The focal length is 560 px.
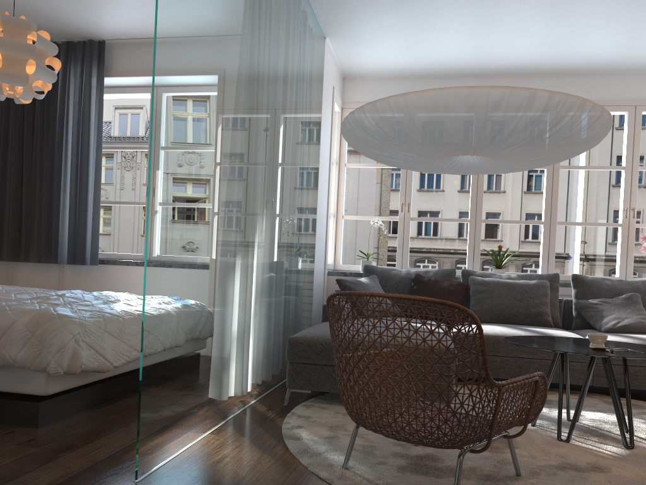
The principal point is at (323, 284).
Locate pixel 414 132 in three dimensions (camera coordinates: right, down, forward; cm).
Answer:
(46, -75, 277)

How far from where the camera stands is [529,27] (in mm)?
4382

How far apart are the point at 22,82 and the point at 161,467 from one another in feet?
8.95

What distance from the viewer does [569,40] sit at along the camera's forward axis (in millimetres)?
4573

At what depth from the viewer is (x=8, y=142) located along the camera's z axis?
5.21m

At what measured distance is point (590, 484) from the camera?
85.5 inches

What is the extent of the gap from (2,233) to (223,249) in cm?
357

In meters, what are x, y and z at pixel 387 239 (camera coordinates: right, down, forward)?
(7.10, -5.04, 61.86)

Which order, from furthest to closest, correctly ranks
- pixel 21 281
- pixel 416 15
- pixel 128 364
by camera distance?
pixel 21 281 > pixel 416 15 > pixel 128 364

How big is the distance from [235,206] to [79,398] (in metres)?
1.27

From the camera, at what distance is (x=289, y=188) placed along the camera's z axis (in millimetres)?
3857

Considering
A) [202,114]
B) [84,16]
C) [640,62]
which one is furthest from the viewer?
[640,62]

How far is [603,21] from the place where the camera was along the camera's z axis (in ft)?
13.9

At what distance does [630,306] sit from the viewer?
4.41 meters

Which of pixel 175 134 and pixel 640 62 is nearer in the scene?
pixel 175 134

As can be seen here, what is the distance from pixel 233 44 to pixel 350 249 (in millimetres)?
61066

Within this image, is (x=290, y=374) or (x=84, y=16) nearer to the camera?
(x=290, y=374)

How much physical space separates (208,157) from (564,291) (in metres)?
3.73

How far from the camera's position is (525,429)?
6.83 ft

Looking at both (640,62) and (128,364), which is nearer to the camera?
(128,364)

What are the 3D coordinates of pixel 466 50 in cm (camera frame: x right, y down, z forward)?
(126, -204, 488)

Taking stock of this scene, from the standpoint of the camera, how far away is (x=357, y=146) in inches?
127

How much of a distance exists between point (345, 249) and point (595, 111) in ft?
201
